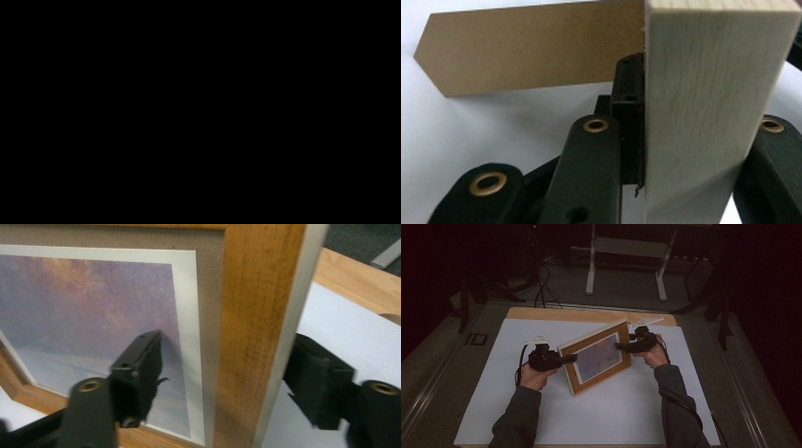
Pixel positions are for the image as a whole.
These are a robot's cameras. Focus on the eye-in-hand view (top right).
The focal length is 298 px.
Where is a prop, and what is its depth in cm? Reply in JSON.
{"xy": [529, 45], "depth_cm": 20.0}
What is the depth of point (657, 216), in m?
0.083
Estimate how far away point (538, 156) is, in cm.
21.4
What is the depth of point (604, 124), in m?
0.076
